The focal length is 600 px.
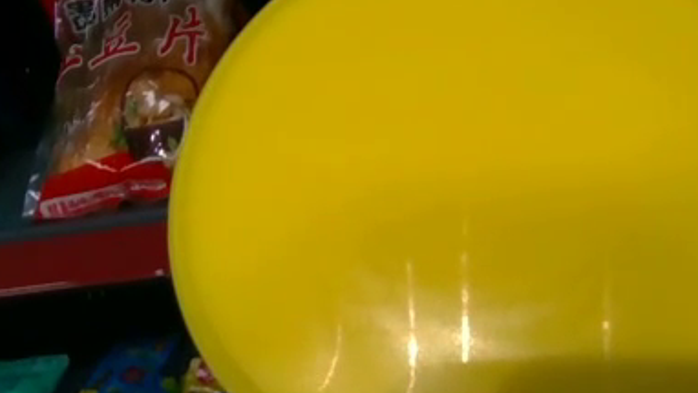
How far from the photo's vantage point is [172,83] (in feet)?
1.61

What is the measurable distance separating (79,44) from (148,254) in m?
0.20

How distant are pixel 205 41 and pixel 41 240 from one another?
0.20 metres

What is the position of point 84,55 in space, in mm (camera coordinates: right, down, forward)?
(-210, -112, 531)

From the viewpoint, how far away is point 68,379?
984 millimetres

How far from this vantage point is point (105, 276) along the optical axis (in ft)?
1.59

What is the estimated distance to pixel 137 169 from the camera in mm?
483

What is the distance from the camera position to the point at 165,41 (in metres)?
0.51

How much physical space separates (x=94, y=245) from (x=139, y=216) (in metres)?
0.05

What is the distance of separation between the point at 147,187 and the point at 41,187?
102 millimetres

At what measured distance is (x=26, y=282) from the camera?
19.80 inches

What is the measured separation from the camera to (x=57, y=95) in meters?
0.54

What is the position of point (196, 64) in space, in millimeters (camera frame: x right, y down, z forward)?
(-115, -100, 497)

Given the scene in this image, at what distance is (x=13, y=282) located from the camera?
1.660ft
